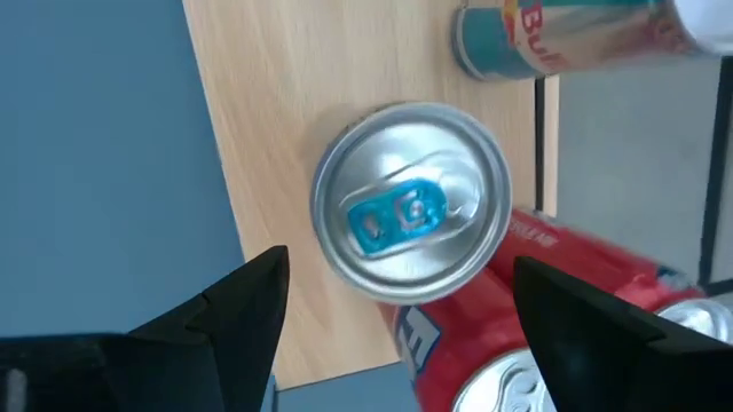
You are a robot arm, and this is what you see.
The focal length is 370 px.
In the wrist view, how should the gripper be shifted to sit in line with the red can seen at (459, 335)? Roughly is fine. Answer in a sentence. Move 2 cm to the right and 4 cm down to align with the red can seen at (459, 335).
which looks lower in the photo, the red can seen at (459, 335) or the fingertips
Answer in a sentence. In the photo, the red can seen at (459, 335) appears lower than the fingertips.
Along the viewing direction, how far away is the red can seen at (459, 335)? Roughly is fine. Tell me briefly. About 14 cm from the camera.
